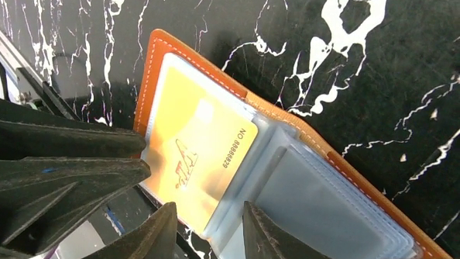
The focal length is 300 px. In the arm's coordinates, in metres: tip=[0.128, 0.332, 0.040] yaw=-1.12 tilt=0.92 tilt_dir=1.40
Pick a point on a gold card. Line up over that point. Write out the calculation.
Gold card: at (200, 141)
Going straight down, the gripper lands at: (226, 202)
Error right in the picture ≈ -0.013 m
Error up in the picture ≈ 0.031 m
Picture right, in the arm's axes = (cos(yaw), sin(yaw)) = (cos(-1.12), sin(-1.12)) = (0.436, -0.900)
Picture up, in the arm's axes = (-sin(yaw), cos(yaw)) = (0.900, 0.436)
Move = error right * picture right + error up * picture up = -0.013 * (0.436, -0.900) + 0.031 * (0.900, 0.436) = (0.022, 0.025) m
New position = tip + move = (0.128, 0.332) + (0.022, 0.025) = (0.150, 0.357) m
Length of the move = sqrt(0.022^2 + 0.025^2) = 0.033 m
Lined up already (within 0.02 m)? 0.033 >= 0.02, so no
